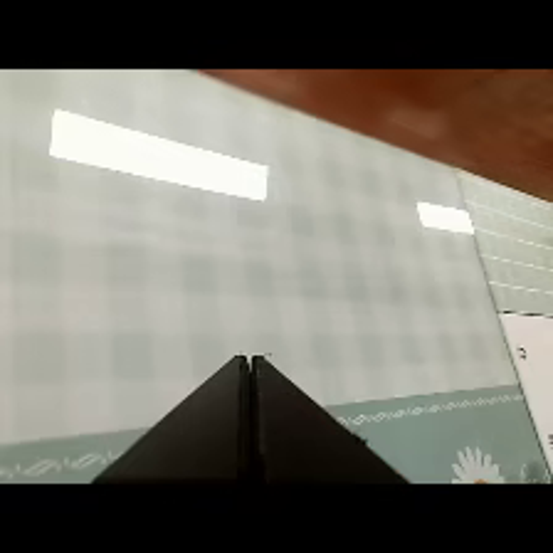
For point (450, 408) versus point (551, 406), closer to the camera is point (450, 408).
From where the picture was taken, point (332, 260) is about 0.69 m away.
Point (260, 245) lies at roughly 0.62 m from the camera.
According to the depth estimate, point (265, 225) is 0.64 m from the camera.
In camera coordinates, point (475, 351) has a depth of 0.82 m.
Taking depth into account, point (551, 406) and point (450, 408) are 0.26 m apart.
